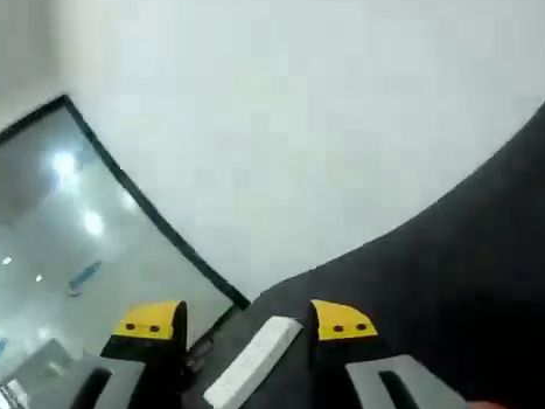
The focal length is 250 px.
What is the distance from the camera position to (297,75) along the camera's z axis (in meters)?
0.368

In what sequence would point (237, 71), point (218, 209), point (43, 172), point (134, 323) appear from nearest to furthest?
point (134, 323)
point (237, 71)
point (218, 209)
point (43, 172)

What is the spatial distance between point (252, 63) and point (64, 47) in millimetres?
1243

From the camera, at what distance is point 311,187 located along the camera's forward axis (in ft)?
1.640

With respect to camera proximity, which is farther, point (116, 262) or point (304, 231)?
point (116, 262)

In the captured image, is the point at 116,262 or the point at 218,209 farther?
the point at 116,262

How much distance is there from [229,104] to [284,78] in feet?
0.490

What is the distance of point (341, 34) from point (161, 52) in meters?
0.447

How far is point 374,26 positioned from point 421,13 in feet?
0.253

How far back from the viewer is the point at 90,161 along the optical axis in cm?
116.5

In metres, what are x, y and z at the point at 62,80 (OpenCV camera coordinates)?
(-1.308, -0.765, 0.977)

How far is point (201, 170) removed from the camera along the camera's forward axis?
670mm

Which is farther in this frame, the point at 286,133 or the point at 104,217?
the point at 104,217

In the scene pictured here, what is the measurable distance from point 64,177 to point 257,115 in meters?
1.311

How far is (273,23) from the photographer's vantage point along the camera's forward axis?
326 millimetres

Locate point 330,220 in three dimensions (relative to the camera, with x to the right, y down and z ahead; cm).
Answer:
(12.5, 3.4, 52.0)

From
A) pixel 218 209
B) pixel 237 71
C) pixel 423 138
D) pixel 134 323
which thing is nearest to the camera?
pixel 134 323

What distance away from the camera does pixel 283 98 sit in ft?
1.349

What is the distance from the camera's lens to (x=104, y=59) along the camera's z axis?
624 mm

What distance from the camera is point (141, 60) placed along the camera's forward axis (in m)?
0.536

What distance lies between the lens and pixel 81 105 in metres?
0.968

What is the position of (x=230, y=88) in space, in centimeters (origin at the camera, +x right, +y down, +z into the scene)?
(-8.2, -23.5, 45.6)

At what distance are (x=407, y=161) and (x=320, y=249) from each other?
31.6 cm
